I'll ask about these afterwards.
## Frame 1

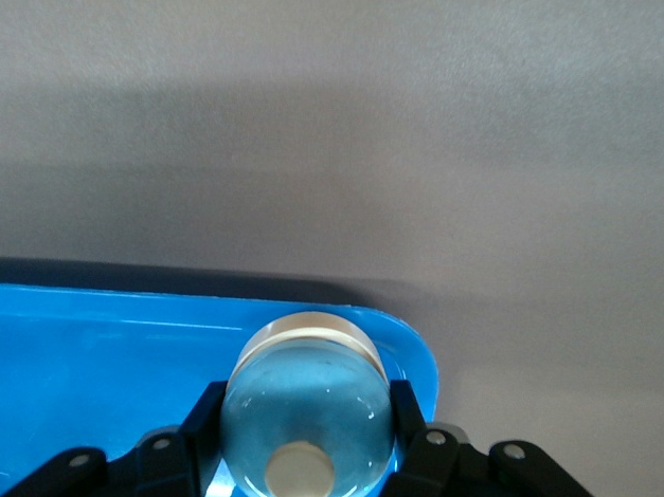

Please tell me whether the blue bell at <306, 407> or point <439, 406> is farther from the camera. I think point <439, 406>.
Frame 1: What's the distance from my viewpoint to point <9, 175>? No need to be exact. Estimated at 18 cm.
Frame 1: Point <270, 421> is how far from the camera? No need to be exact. It's 12 cm away.
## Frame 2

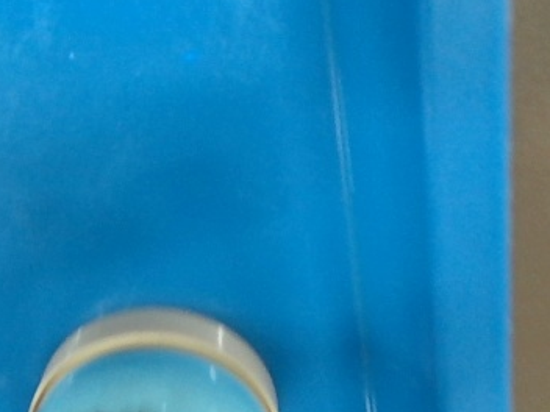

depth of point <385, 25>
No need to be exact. It's 12 cm away.
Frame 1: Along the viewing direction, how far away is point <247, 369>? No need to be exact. Somewhere near 13 cm.
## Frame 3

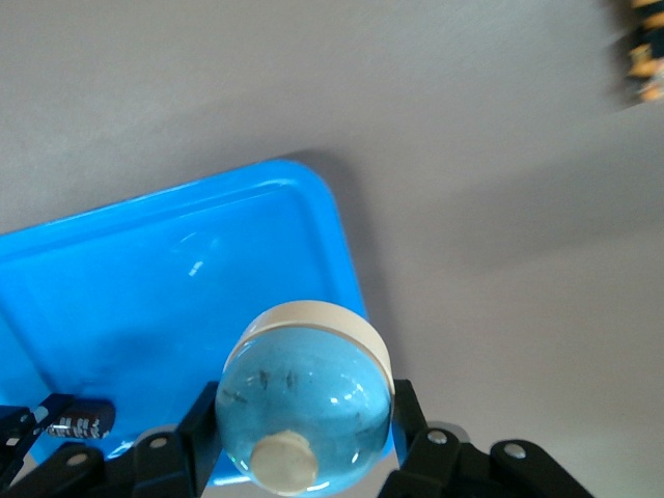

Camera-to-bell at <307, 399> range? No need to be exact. Close to 12 cm.
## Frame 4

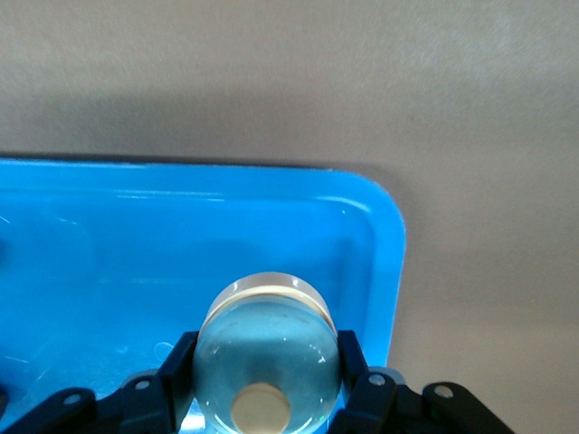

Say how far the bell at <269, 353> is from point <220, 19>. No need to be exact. Somewhere around 15 cm.
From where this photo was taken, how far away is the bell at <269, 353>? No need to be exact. 12 cm from the camera.
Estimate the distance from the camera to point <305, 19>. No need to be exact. 16 cm from the camera.
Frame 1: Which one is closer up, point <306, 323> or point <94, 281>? Looks like point <306, 323>.
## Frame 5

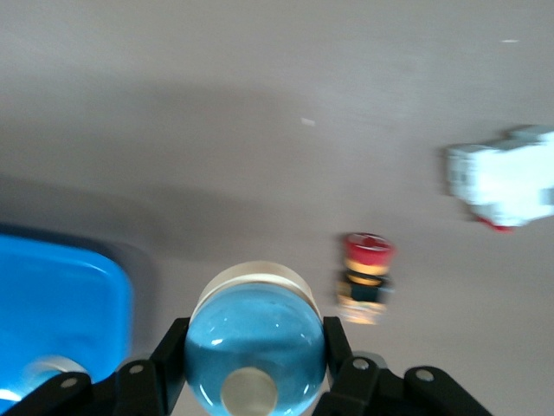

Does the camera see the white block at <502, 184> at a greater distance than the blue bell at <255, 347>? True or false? True
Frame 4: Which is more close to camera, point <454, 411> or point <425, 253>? Point <454, 411>, I think.
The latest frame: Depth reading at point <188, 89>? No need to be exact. Roughly 27 cm.
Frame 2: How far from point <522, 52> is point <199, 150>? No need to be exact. They're about 7 cm apart.
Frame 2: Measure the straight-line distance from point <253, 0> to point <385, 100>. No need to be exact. Straight line: 3 cm.
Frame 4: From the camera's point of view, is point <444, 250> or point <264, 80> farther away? Point <444, 250> is more distant.
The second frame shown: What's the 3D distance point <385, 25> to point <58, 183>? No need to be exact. It's about 8 cm.
